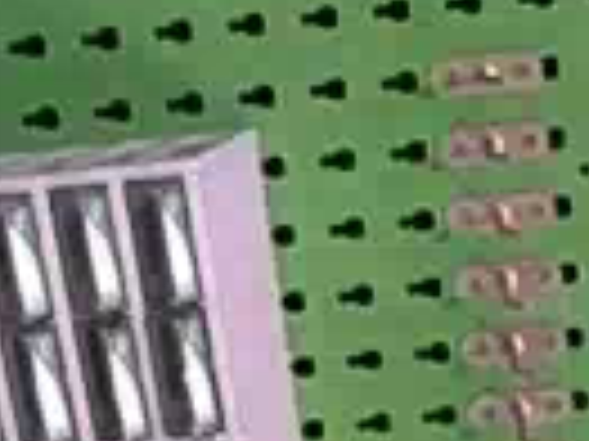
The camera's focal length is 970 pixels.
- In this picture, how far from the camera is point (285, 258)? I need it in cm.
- 71.8 cm
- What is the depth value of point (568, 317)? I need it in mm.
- 689 mm
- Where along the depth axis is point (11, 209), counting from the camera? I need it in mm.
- 580 mm
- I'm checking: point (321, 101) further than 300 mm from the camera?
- Yes
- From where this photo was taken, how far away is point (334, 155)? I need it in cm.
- 71.5 cm
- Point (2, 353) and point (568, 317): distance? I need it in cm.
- 36.8 cm
